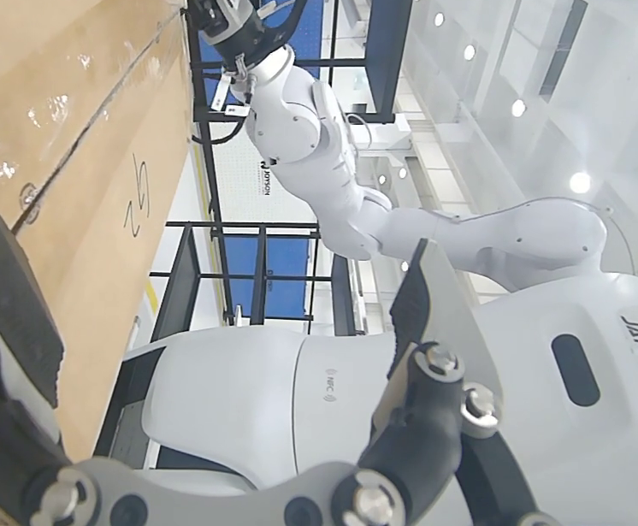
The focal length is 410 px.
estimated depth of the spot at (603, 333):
42 cm
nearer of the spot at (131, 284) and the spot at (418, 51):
The spot at (131, 284)
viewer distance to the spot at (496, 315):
48 cm
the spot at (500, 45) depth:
500 cm
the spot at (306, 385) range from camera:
48 cm
